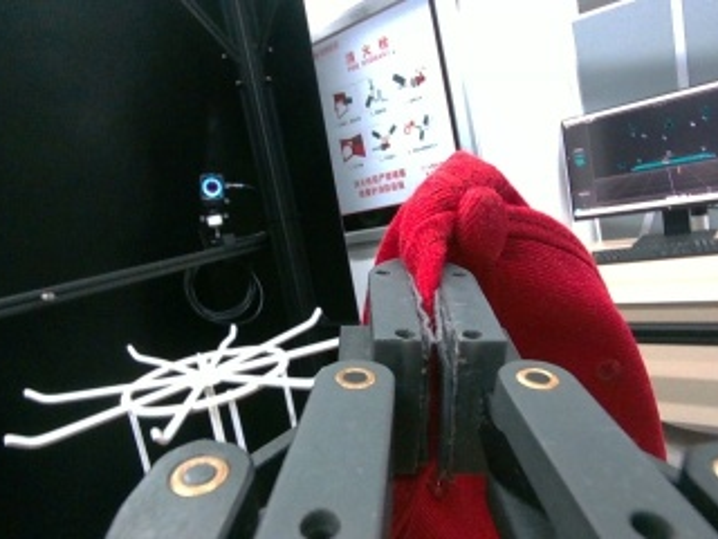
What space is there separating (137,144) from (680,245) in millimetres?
1588

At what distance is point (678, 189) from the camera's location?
1457mm

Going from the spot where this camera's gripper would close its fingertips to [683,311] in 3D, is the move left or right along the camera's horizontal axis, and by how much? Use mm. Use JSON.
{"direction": "right", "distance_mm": 735}

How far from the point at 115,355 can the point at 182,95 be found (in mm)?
749

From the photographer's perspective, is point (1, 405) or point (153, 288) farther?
point (153, 288)

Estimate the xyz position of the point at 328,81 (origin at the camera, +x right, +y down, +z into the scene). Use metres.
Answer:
(-0.100, -0.627, 1.632)

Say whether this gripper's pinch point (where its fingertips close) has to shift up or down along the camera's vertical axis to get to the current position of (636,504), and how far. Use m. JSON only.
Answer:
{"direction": "down", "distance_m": 0.017}

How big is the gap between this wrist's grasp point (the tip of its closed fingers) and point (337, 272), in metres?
1.57

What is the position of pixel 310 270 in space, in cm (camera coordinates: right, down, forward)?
(-16.6, 0.4, 170.7)

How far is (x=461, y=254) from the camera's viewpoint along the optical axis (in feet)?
0.43

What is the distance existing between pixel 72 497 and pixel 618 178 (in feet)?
5.87

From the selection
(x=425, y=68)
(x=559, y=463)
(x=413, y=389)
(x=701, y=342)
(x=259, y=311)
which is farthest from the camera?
(x=259, y=311)

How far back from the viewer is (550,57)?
5.751 ft

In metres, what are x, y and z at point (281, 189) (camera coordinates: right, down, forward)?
(-0.248, -0.258, 1.587)

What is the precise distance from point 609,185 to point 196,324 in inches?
54.15

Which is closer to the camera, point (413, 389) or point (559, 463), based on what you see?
point (559, 463)

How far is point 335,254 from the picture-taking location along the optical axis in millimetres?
1675

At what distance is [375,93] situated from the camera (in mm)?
1532

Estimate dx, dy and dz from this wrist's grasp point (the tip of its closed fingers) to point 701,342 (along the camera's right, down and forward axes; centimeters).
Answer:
(64.1, 13.3, 79.2)

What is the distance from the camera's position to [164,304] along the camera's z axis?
1375mm

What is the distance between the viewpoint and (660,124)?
4.731ft

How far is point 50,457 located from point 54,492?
0.289ft

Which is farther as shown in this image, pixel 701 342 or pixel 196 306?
pixel 196 306

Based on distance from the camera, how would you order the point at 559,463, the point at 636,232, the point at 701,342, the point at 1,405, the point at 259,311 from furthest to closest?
1. the point at 636,232
2. the point at 259,311
3. the point at 1,405
4. the point at 701,342
5. the point at 559,463

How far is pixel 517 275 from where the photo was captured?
13.8 centimetres

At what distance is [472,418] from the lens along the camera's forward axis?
0.08m

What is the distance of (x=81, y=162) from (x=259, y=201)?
52.2 centimetres
